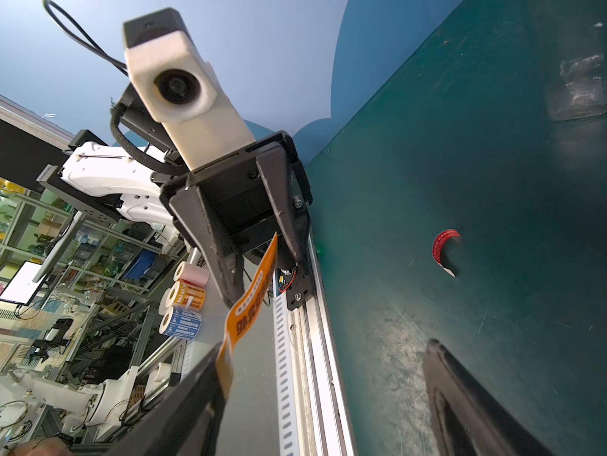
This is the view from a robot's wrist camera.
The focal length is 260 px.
Which is further into the scene, the red curl near <437, 244> or pixel <432, 18>?
=> pixel <432, 18>
Please tell me the depth of pixel <451, 80> as seen from the camera.
=> about 0.441 m
is pixel <28, 92> behind pixel <407, 427> depth-wise
Reply YES or NO.
=> YES
Determine whether pixel <508, 61> is positioned at a distance of less than 0.19 m from the camera. Reply YES or NO.
=> NO
From where this photo was taken, how far away is pixel <499, 301>?
=> about 0.263 m
What's the spatial distance between the red curl near <437, 244> and pixel <525, 211>?
=> about 0.101 m
Can you tell if pixel <525, 211> is more than 0.41 m away from the camera? Reply YES or NO.
=> NO
